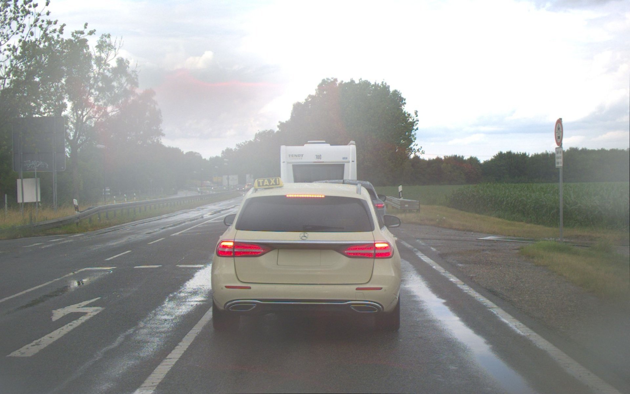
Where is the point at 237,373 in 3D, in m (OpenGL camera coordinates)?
(-0.62, -1.46, -9.20)

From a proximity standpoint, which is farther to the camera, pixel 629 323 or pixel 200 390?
pixel 629 323

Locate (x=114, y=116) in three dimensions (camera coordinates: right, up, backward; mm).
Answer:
(-11882, 4545, -67281)

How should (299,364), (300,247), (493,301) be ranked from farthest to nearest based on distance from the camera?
(493,301) > (300,247) > (299,364)

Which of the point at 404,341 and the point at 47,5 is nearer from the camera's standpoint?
the point at 404,341

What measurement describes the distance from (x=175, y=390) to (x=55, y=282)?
9.62 meters

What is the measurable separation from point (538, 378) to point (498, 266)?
39.1ft

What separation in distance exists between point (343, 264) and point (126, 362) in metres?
2.08

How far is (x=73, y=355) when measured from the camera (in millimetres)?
9781

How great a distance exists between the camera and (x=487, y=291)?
1564 cm

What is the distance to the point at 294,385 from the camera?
8.33 meters

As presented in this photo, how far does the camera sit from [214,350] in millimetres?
9931

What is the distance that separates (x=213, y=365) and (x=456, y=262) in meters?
12.5

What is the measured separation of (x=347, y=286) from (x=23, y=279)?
971cm

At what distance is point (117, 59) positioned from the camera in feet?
230

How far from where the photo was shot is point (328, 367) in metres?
9.75

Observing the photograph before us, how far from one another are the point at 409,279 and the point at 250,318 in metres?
1.45

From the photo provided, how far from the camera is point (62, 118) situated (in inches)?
2216

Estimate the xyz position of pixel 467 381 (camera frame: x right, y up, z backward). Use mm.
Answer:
(1154, -1400, -8421)

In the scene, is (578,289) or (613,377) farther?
(578,289)

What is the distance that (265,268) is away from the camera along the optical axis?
1005 centimetres

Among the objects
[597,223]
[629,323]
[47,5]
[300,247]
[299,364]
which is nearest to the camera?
[299,364]

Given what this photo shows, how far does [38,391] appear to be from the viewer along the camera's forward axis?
26.2 ft
